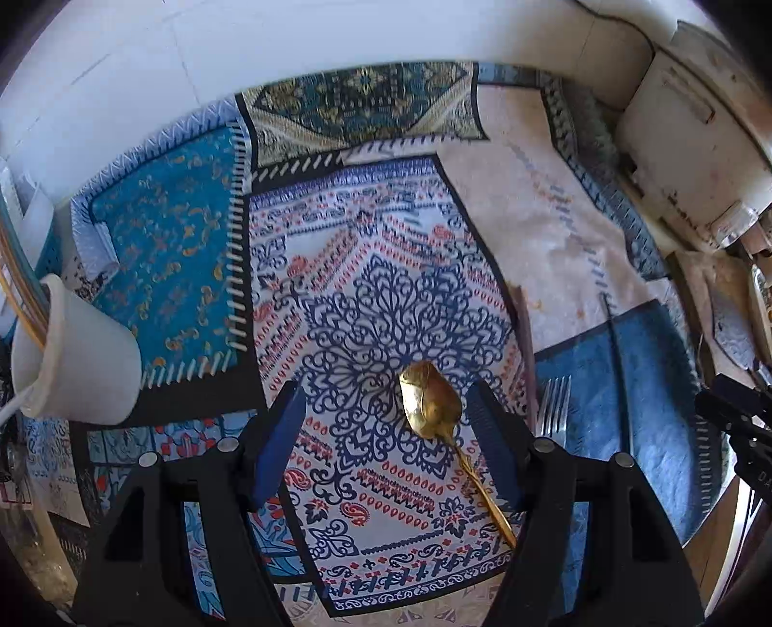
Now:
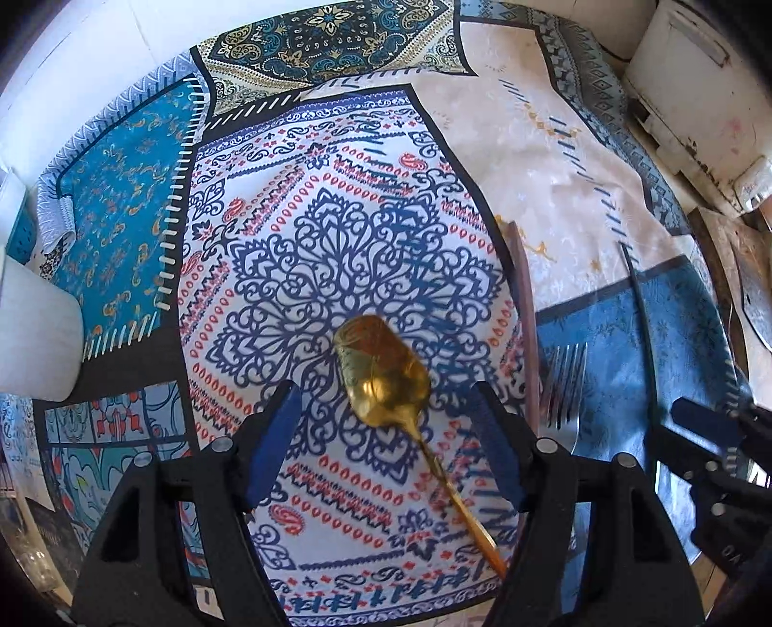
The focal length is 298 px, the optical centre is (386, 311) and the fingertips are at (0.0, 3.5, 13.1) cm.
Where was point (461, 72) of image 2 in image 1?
[476, 136]
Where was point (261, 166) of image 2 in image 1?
[317, 227]
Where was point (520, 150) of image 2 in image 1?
[525, 220]
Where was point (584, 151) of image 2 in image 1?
[576, 214]
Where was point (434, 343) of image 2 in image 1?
[463, 378]
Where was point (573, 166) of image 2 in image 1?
[567, 229]
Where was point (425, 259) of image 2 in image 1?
[456, 316]
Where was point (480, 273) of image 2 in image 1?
[495, 326]
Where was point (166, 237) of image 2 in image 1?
[232, 283]
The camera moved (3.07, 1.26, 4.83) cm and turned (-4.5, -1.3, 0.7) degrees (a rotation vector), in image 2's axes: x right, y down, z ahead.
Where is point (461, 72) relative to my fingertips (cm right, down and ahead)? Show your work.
Match in image 1: (476, 136)
Lens distortion: too large to triangulate
Depth ~ 19.9 cm
Right of the camera ~ 6.7 cm
Down from the camera ~ -21.8 cm
From the fingertips = (right, down, depth) - fingertips = (6.7, -21.8, 19.9) - (0.0, 3.5, 13.1) = (6.7, -25.3, 6.8) cm
Would closing now pinch that exact spot? no
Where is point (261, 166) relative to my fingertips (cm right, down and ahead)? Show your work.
Match in image 1: (317, 227)
Lens distortion: too large to triangulate
Depth ~ 15.8 cm
Right of the camera ~ -7.9 cm
Down from the camera ~ -9.0 cm
From the fingertips = (right, down, depth) - fingertips = (-7.9, -9.0, 15.8) - (0.0, 3.5, 13.1) = (-7.9, -12.5, 2.7) cm
Would closing now pinch that exact spot? no
